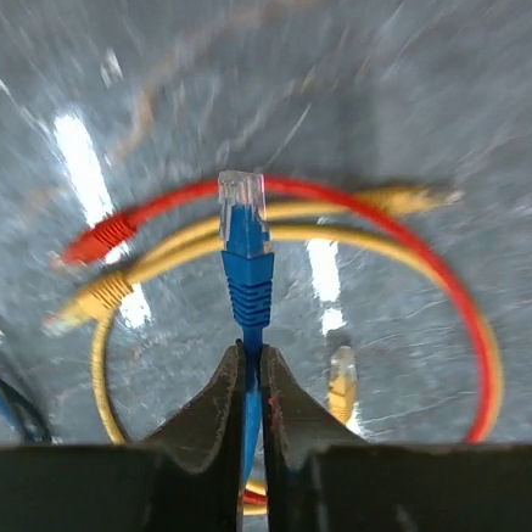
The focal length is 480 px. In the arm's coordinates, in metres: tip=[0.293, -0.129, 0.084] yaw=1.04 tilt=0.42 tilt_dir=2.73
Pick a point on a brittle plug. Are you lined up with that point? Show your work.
Brittle plug: pixel (241, 199)
Where the gripper would land: (264, 264)
Error right in the picture ≈ -0.001 m
Error up in the picture ≈ 0.055 m
Picture right, in the arm's axes = (cos(yaw), sin(yaw)) = (cos(1.04), sin(1.04)) = (0.506, 0.862)
Picture up, in the arm's axes = (-sin(yaw), cos(yaw)) = (-0.862, 0.506)
Move = error right × picture right + error up × picture up = -0.001 × (0.506, 0.862) + 0.055 × (-0.862, 0.506) = (-0.048, 0.027) m
Goal = tip + move = (0.293, -0.129) + (-0.048, 0.027) = (0.245, -0.102) m
Length of the move = √((-0.048)² + 0.027²) = 0.055 m
Lined up (within 0.02 m)? 0.055 ≥ 0.02, so no
